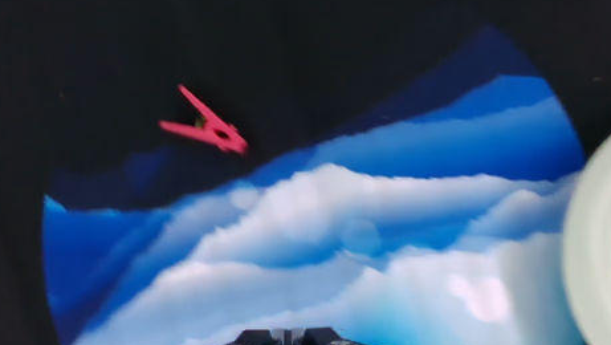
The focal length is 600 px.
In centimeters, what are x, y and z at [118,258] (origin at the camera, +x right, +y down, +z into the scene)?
(-12.6, 5.8, 40.0)

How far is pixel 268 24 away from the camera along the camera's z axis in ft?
1.338

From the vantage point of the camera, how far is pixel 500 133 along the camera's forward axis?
0.402 meters

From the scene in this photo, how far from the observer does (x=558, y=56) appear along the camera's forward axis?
15.91 inches

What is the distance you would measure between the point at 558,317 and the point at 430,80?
17.7 centimetres

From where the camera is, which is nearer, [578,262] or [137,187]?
[578,262]

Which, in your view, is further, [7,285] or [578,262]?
[7,285]

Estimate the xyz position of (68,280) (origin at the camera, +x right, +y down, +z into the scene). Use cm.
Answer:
(-16.0, 7.3, 39.9)

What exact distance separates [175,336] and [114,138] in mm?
139

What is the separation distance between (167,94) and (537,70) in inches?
9.76

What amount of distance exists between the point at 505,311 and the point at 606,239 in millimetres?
78

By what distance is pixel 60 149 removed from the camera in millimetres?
404

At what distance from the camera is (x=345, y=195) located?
1.314 feet

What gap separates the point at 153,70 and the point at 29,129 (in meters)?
0.093

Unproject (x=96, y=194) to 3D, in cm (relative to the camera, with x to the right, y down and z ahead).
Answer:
(-14.2, 1.5, 40.2)

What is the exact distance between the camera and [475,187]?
1.313 ft

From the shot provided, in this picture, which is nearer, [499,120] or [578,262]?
[578,262]

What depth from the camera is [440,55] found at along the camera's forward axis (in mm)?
406

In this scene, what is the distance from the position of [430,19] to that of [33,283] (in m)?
0.320

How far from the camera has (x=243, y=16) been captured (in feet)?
1.339

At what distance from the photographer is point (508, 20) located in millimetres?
406
